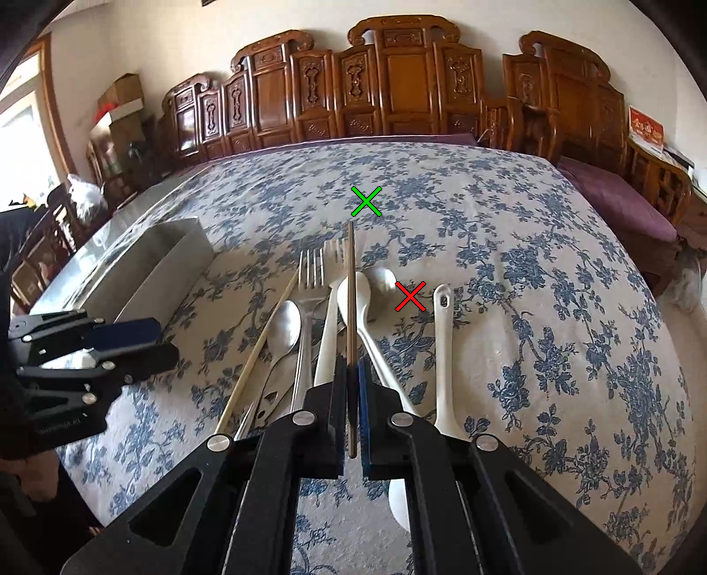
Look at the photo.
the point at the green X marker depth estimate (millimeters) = 350
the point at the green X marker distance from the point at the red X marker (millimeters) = 184
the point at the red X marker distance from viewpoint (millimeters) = 223
